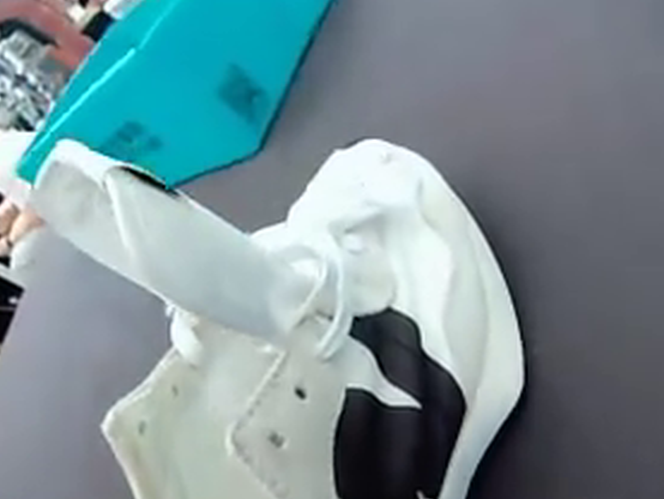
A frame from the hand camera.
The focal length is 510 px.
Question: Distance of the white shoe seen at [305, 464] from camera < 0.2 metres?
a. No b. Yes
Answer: b

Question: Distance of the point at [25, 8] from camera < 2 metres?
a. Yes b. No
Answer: b

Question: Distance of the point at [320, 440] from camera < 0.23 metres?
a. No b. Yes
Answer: b

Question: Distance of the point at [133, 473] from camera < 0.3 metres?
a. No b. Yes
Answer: b

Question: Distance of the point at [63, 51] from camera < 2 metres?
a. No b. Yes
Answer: a

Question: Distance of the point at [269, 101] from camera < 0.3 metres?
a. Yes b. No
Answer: b

